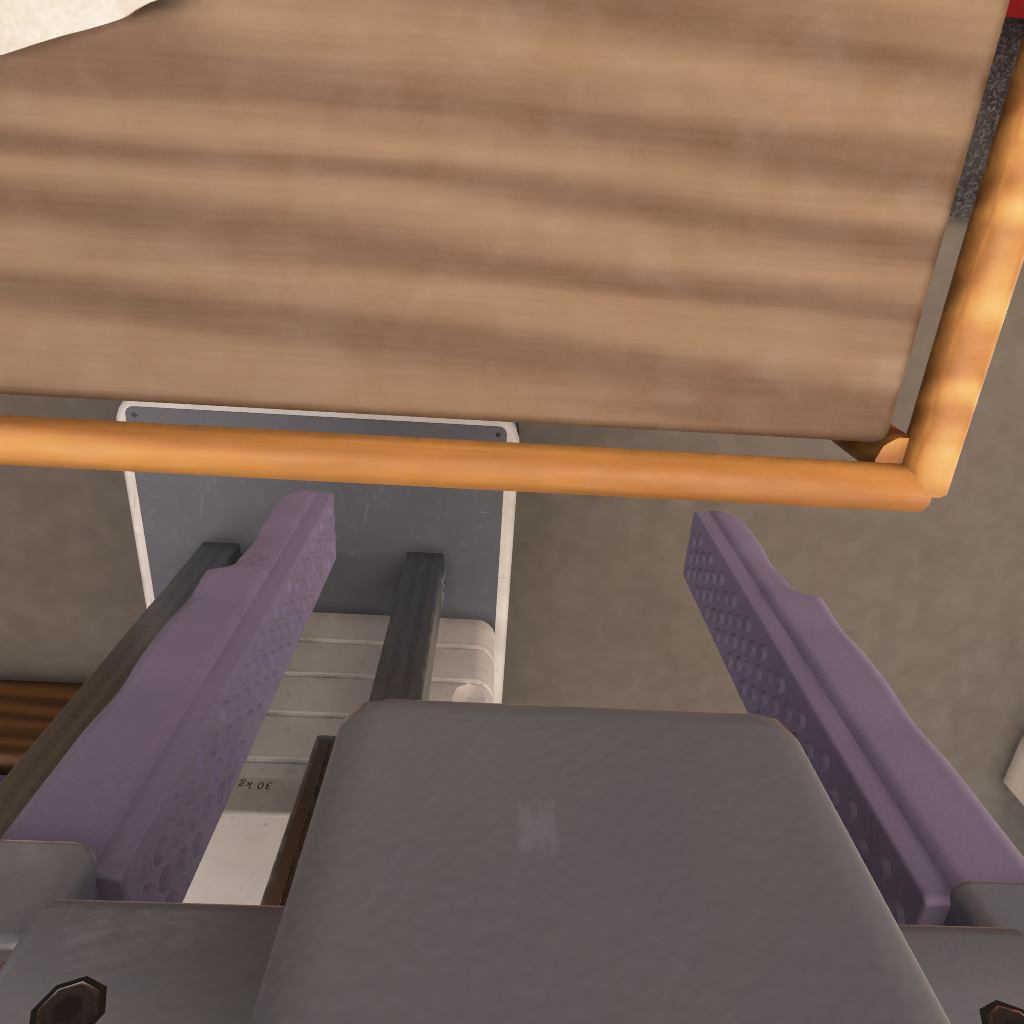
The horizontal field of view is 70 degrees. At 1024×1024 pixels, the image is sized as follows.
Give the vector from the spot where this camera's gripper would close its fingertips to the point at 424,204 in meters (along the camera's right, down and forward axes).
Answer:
(-0.054, -0.195, 0.282)

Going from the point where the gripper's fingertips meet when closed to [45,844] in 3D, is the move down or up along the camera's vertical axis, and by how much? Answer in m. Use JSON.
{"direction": "down", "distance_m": 0.027}

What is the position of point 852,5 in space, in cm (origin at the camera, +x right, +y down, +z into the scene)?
(19.2, -28.5, 41.2)

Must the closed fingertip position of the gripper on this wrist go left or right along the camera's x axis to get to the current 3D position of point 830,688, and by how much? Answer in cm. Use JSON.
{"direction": "right", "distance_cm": 4.6}

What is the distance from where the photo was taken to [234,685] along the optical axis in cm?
10.3

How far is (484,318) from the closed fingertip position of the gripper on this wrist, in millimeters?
338

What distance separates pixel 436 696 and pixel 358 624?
0.678 feet

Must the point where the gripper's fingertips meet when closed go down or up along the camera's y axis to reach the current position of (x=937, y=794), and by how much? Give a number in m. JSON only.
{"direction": "down", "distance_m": 0.029}

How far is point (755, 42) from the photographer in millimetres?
418

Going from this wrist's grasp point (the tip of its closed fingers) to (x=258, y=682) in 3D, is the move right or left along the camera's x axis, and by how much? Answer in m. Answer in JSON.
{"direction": "left", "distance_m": 0.040}

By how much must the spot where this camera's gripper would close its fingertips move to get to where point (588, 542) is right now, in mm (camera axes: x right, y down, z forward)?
(139, 50, 1160)

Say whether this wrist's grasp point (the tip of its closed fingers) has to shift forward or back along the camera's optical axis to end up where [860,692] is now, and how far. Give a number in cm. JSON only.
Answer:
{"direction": "back", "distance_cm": 6.3}

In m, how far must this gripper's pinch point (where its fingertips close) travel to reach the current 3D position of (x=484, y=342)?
0.34

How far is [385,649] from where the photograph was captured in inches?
33.64

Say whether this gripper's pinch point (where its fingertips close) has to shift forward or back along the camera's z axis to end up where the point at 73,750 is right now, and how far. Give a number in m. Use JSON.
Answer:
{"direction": "back", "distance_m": 0.082}

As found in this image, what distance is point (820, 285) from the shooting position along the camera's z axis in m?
0.47

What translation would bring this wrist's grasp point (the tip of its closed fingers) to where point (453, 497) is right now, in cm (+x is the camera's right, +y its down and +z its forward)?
(-8.4, -2.6, 88.1)

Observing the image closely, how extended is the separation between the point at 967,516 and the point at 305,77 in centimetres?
132.3

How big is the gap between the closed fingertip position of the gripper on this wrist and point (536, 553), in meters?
1.17

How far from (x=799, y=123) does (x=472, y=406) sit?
0.26m
